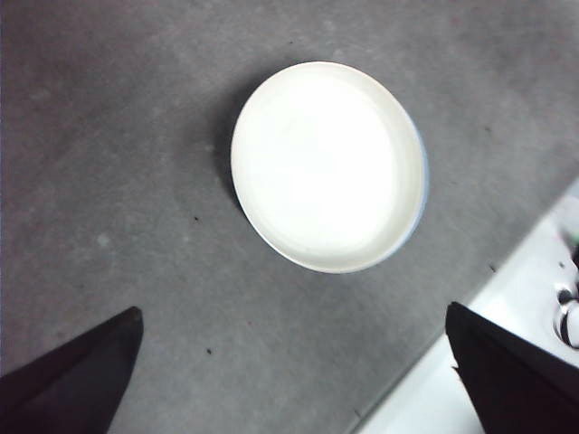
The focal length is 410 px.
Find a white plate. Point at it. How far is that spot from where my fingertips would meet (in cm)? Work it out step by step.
Where the fingertips would meet: pixel (299, 315), depth: about 12.3 cm
White plate: pixel (328, 160), depth: about 41.4 cm
Forward = object depth - fingertip depth = 41.4 - 12.3 = 29.1 cm
Right of the fingertips: about 3.2 cm
Down from the fingertips: about -8.7 cm
Total distance = sqrt(forward^2 + right^2 + down^2) = sqrt(29.1^2 + 3.2^2 + (-8.7)^2) = 30.5 cm
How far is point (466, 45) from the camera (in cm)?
49.1
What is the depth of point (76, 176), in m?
0.36
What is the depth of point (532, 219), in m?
0.49
